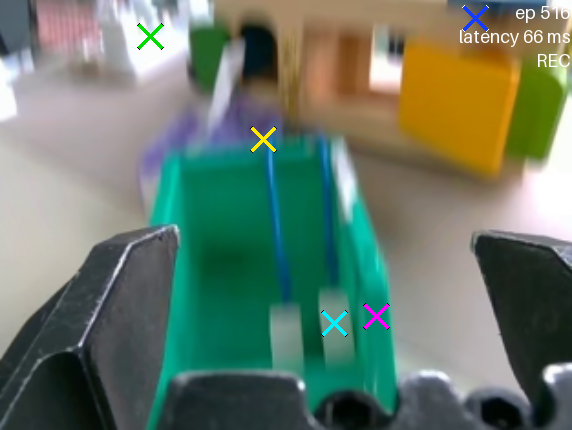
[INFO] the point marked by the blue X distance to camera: 13.4 in
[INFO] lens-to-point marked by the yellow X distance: 16.9 in
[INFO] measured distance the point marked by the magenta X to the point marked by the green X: 22.5 in
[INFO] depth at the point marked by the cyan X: 9.9 in
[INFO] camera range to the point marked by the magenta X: 7.8 in
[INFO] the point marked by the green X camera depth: 25.7 in
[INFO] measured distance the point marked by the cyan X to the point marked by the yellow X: 8.7 in
